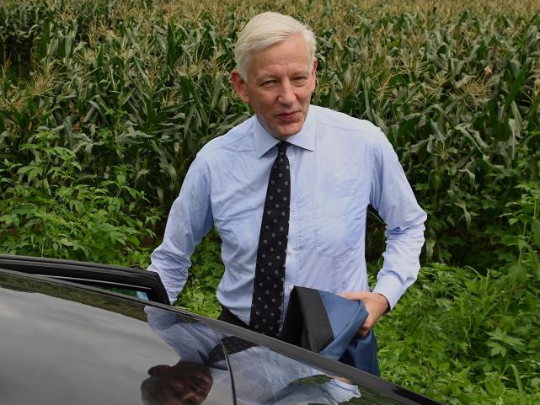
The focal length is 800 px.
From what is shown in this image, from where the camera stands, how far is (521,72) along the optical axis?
697 cm

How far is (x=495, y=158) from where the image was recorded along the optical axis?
6.74 m

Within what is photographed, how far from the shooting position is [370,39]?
939 centimetres

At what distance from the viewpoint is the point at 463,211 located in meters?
6.26

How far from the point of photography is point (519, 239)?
15.6 feet

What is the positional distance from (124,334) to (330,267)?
100 cm

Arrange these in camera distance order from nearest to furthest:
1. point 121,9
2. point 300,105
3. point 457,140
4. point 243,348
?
1. point 243,348
2. point 300,105
3. point 457,140
4. point 121,9

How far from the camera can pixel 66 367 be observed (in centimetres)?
118

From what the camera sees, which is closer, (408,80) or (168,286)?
(168,286)

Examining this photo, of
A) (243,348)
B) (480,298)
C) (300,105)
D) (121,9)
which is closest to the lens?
(243,348)

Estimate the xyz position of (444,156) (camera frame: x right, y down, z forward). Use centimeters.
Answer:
(137, -36, 624)

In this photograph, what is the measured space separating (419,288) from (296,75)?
3538mm

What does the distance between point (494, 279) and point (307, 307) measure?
388 cm

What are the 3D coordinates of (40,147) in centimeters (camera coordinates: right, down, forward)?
(-160, -38, 553)

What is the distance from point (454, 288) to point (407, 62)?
9.74 ft

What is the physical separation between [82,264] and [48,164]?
13.7ft

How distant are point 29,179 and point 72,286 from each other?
3.94m

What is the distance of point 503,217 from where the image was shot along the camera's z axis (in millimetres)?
6411

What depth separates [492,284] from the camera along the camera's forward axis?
5.06 m

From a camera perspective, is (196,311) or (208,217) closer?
(208,217)

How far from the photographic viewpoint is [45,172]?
19.3 ft

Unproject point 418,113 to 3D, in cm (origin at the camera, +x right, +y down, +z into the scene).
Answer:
(119, -72, 639)
